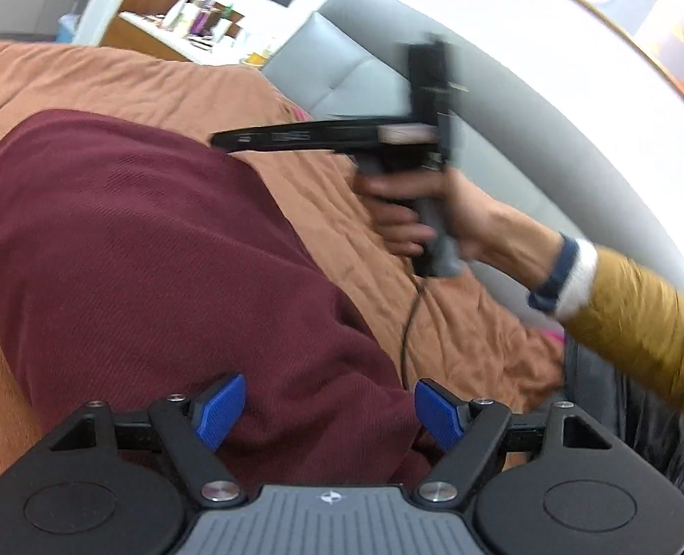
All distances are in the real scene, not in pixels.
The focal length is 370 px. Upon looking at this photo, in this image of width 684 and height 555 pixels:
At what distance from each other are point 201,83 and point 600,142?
3.462ft

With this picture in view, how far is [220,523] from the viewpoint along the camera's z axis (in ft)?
0.168

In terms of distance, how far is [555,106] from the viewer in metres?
0.884

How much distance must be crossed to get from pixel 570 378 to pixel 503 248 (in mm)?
363

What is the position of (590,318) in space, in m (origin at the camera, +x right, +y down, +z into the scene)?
(0.231, 0.035, 0.288)

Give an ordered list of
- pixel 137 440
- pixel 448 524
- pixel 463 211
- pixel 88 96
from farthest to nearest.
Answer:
1. pixel 88 96
2. pixel 463 211
3. pixel 137 440
4. pixel 448 524

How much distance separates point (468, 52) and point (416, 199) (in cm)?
90.1

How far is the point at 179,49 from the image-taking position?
37.12 inches

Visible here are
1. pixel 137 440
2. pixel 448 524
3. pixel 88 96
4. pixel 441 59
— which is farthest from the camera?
pixel 88 96

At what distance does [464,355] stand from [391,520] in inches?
18.25

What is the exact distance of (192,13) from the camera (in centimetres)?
104.6

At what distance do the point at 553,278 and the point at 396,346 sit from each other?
190 mm

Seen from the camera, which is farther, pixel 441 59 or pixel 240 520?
pixel 441 59

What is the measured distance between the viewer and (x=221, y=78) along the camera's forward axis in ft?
2.199

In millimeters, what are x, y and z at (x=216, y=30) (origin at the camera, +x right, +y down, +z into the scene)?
(-514, -1045, 1242)

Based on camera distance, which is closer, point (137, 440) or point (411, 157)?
point (137, 440)

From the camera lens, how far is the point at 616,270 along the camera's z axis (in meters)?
0.275

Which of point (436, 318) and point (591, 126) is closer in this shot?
point (436, 318)

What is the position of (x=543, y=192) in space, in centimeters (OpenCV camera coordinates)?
(52.7, -22.8, 85.3)

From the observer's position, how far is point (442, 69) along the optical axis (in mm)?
240

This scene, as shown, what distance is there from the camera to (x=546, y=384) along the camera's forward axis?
51.8 cm

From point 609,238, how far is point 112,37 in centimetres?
187.7

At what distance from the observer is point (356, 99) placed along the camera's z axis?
92.9cm
